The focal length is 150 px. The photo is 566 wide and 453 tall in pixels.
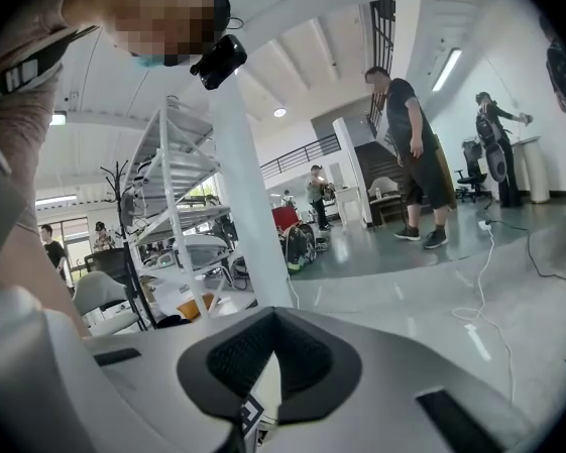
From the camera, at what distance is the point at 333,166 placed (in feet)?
17.040

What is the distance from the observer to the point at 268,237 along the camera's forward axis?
1.120m

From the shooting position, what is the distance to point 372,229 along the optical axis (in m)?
1.996

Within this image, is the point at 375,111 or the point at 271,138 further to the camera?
the point at 271,138

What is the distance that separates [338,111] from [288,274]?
6.304 metres

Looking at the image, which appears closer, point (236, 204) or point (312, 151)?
point (236, 204)

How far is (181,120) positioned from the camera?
0.937m

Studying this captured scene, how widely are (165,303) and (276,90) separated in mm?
6623

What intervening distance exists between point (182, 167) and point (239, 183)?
52.0cm

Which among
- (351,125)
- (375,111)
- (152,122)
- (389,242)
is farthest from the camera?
(351,125)

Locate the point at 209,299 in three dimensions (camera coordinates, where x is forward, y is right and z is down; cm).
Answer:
(115.1, -62.8, 62.3)

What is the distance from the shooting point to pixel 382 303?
812 millimetres

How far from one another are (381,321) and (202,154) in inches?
64.86

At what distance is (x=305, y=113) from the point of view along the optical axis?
17.134 ft

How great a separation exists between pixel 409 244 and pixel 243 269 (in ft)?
4.882

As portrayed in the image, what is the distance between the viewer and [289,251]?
119.5cm

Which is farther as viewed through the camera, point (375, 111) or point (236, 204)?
point (375, 111)

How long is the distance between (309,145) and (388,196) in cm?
461.2

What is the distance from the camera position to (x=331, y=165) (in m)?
5.213

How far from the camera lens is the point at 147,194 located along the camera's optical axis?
1.174 metres

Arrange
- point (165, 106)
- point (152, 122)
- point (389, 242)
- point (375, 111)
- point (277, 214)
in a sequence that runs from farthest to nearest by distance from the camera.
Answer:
point (375, 111), point (277, 214), point (389, 242), point (152, 122), point (165, 106)

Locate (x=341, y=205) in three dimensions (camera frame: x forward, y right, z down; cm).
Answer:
(253.0, 100.8, -36.6)

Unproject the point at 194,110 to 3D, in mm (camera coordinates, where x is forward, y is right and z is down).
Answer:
(947, -707, -942)
